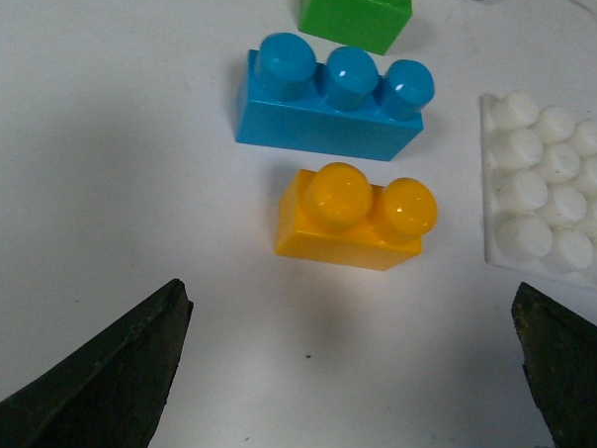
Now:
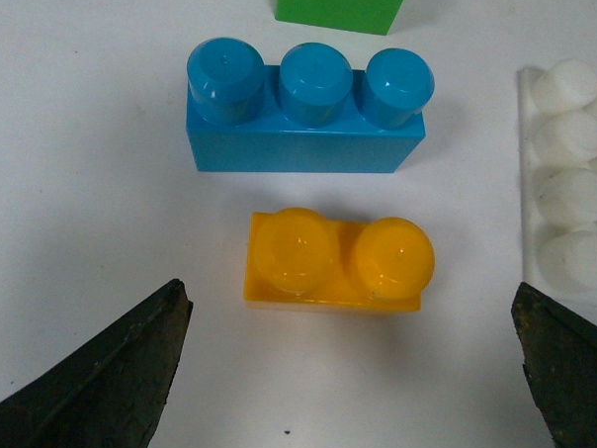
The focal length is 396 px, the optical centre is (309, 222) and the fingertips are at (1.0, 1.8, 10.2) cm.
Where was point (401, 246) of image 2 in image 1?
[417, 196]
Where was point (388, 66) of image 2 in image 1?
[404, 71]
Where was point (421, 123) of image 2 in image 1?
[420, 119]
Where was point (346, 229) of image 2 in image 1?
[372, 186]
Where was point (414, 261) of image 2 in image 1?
[426, 207]
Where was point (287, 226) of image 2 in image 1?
[338, 173]
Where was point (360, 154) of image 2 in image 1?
[371, 140]
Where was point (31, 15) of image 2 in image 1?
out of view
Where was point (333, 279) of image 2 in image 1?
[361, 223]
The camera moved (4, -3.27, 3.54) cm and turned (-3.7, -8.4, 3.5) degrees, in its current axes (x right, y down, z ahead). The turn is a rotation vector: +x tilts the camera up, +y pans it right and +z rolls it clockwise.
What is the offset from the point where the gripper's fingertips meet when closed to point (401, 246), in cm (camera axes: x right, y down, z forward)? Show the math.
Same point in image 1: (417, 196)
Lens distortion: small
With the camera's turn undone = (417, 196) rotated by (3.7, 8.4, -3.5) degrees = (481, 159)
Parallax in y = 159 - 246 = -87 px
Pixels from centre = 159 - 222 = -63 px
Depth = (focal length * move down - pixels from centre * move ahead) / parallax = (396 * (-3.27) - (-63) * 3.54) / (-87) = (-1294.92 - (-223.02)) / (-87) = -1071.9 / (-87) = 12.3 cm
Right of the camera = (x - centre x) * depth / focal length = (401 - 309) * 12.3 / 396 = 2.9 cm
Down from the camera = (y - centre y) * depth / focal length = (246 - 222) * 12.3 / 396 = 0.7 cm
Offset = (right, down, depth) - fingertips = (2.9, 0.7, 12.3) - (1.0, 1.8, 10.2) = (1.9, -1.1, 2.1) cm
Between the fingers? no
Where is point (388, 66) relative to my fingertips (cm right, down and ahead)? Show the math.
Same point in image 1: (404, 71)
Lens distortion: small
With the camera's turn undone = (404, 71) rotated by (3.7, 8.4, -3.5) degrees = (461, 25)
Parallax in x = 461 - 388 = 73 px
Pixels from centre = 461 - 309 = 152 px
Depth = (focal length * move right - pixels from centre * move ahead) / parallax = (396 * 4 - 152 * 3.54) / 73 = (1584 - 538.08) / 73 = 1045.92 / 73 = 14.3 cm
Right of the camera = (x - centre x) * depth / focal length = (388 - 309) * 14.3 / 396 = 2.9 cm
Down from the camera = (y - centre y) * depth / focal length = (66 - 222) * 14.3 / 396 = -5.6 cm
Offset = (right, down, depth) - fingertips = (2.9, -5.6, 14.3) - (1.0, 1.8, 10.2) = (1.9, -7.4, 4.1) cm
Between the fingers? no
